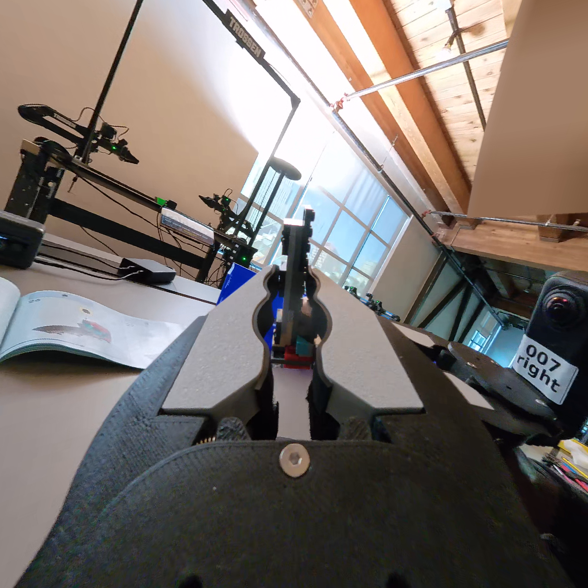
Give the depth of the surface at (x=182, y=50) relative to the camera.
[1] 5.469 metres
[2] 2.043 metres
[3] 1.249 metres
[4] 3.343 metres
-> 2
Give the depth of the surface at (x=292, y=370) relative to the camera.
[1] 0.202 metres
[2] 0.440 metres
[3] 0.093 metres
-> 2
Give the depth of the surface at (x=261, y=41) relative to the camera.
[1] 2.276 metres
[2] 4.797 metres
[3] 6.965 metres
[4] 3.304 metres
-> 1
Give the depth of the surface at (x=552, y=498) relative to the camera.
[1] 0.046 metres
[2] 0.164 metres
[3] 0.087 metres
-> 2
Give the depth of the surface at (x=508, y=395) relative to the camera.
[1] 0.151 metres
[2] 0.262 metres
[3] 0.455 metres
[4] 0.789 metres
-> 1
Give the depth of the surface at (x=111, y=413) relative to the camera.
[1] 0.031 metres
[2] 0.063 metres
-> 2
